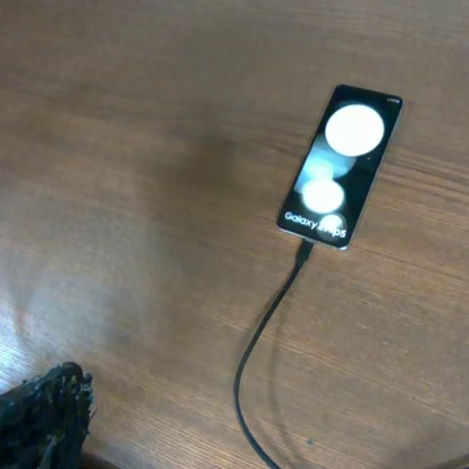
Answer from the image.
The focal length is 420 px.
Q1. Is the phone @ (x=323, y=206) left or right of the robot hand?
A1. Pretty sure it's right.

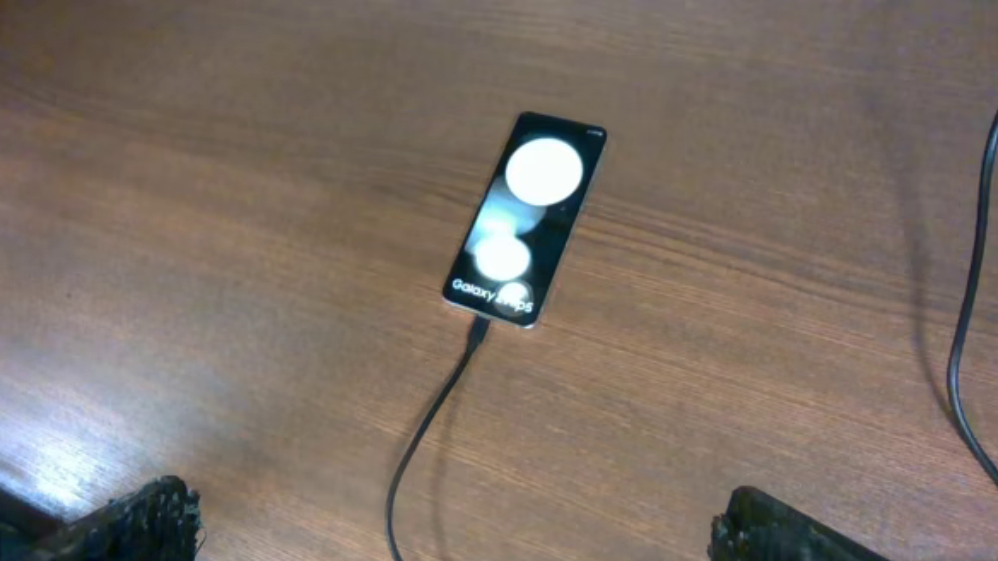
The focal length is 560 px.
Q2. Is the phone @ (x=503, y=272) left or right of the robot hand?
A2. Pretty sure it's right.

